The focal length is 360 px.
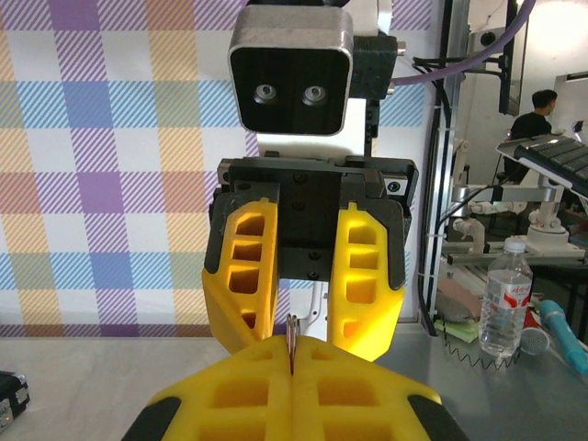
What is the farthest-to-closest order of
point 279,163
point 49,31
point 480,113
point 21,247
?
point 480,113, point 21,247, point 49,31, point 279,163

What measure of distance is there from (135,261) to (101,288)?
10.6cm

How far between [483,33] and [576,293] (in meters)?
1.48

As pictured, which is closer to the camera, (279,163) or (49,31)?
(279,163)

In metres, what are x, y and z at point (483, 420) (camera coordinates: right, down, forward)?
(0.293, 0.299, 0.537)

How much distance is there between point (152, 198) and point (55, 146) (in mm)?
218

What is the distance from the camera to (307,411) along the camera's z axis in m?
0.06

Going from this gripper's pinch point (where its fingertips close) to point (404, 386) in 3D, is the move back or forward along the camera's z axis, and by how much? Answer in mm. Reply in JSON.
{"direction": "back", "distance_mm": 26}

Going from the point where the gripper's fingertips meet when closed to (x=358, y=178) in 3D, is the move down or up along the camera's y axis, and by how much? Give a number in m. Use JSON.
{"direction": "up", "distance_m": 0.054}

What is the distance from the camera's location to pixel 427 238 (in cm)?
74.5

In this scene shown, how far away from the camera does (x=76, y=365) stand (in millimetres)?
664

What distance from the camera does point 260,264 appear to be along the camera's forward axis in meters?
0.13

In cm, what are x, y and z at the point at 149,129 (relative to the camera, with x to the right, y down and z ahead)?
(-27.8, -18.5, 71.5)

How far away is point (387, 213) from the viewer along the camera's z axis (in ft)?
0.48

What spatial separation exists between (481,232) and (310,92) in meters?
1.22

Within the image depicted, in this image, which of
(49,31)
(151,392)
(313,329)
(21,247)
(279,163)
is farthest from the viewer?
(21,247)

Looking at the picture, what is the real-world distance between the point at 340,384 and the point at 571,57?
474.1cm

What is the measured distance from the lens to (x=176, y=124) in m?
0.71

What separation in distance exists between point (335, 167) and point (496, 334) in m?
0.68

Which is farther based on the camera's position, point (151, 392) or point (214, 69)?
point (214, 69)

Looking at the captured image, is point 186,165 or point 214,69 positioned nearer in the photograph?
point 214,69

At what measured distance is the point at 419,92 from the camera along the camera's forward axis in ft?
2.26

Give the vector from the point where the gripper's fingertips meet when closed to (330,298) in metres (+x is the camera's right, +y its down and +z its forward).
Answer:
(0.015, -0.007, 0.043)

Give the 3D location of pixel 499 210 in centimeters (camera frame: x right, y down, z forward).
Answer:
(67.0, -3.5, 114.0)

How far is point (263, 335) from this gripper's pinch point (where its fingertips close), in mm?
29

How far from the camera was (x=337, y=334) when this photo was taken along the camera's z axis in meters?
0.12

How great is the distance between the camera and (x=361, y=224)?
0.467 feet
